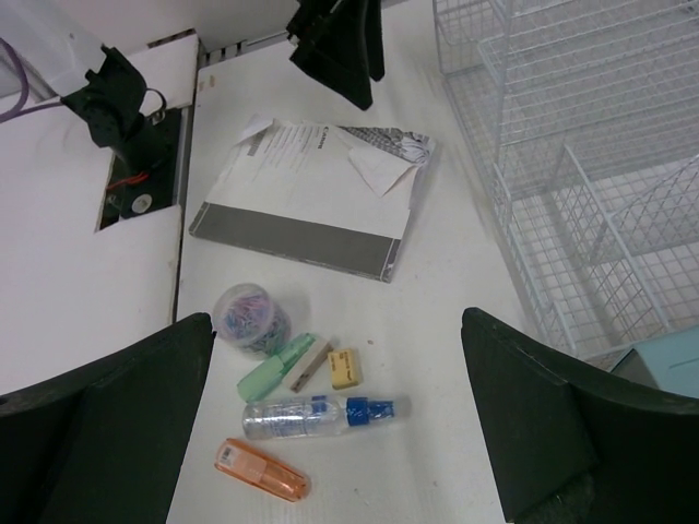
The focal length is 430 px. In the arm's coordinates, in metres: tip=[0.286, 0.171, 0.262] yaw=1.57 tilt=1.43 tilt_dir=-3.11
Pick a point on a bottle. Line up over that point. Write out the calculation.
Bottle: pixel (317, 415)
Where the gripper would land: (406, 443)
Offset right in the image: about -0.069 m
Offset up in the image: about 0.019 m
Image right, in the arm's axes = (cos(yaw), sin(yaw)) = (cos(1.57), sin(1.57)) = (0.001, 1.000)
Image up, in the arm's axes = (-sin(yaw), cos(yaw)) = (-1.000, 0.001)
Move = offset right * image right + offset up * image up = -0.069 * (0.001, 1.000) + 0.019 * (-1.000, 0.001) = (-0.019, -0.069) m
Target = tip + move = (0.286, 0.171) + (-0.019, -0.069) = (0.267, 0.102) m
Length of the move = sqrt((-0.019)^2 + (-0.069)^2) = 0.072 m
Lined up already (within 0.02 m)? 0.072 >= 0.02, so no
